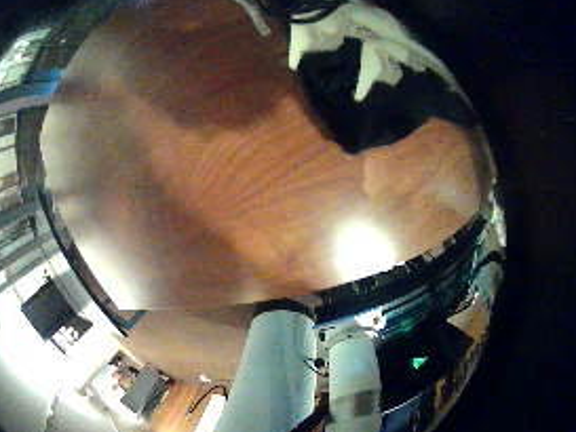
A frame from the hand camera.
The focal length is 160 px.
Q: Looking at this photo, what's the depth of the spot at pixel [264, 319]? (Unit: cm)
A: It's 95.1 centimeters away.
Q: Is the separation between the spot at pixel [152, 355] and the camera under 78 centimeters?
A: Nope
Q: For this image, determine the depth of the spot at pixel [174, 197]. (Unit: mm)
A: Around 133 millimeters.
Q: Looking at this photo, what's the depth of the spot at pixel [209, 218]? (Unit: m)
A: Roughly 0.142 meters from the viewpoint.
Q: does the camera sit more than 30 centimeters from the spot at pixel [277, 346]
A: Yep
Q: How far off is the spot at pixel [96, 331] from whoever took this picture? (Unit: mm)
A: Maybe 1525 millimeters.
